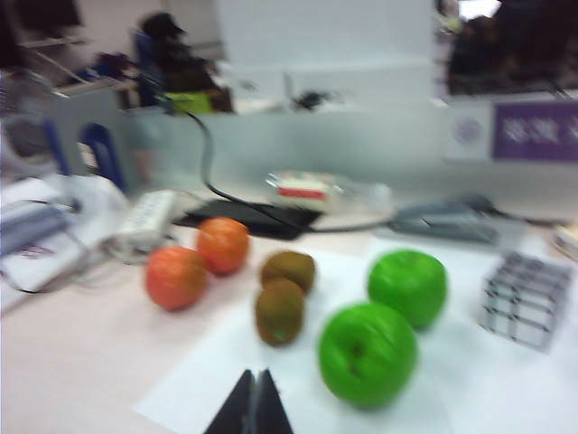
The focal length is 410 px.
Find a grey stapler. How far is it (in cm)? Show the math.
Position in the image: (452, 217)
Edges: (441, 237), (445, 199)
Size in pixels = sqrt((445 - 441)^2 + (237 - 199)^2) = 38 px
Real size ≈ 5.0 cm
Depth = focal length * real size / size in pixels = 410 * 5.0 / 38 = 53.9 cm
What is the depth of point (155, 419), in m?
0.36
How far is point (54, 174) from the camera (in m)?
0.89
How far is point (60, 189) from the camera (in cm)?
76.9
